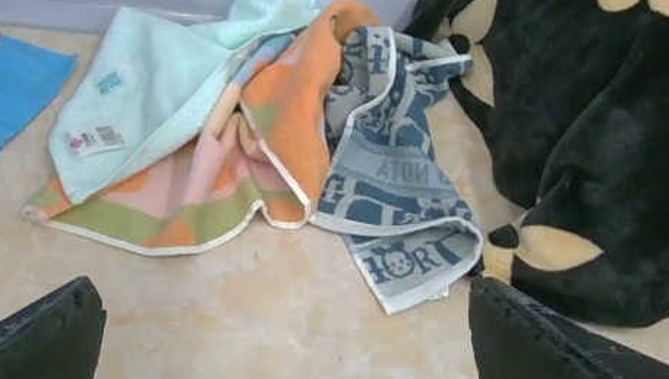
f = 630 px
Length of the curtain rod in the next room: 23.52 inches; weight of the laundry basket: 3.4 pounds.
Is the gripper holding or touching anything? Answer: No, the gripper is open and isn't holding anything.
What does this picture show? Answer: It shows several colourful towels lying crumpled on a beige, marbled surface next to a black and tan plush item, with two dark gripper fingers in the foreground.
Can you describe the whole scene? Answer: A mint green towel, an orange towel with pink and green areas, and a grey-blue patterned towel lie in a loose pile on a beige, marbled surface. A bright blue piece of material is at the left edge, and a black plush item with tan patches fills the right side. Two dark gripper fingers reach in from the bottom corners.
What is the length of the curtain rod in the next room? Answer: 23.52 inches
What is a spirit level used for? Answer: It is used to check whether a surface is perfectly horizontal or vertical.
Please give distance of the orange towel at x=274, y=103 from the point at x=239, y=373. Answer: 22.0 centimeters
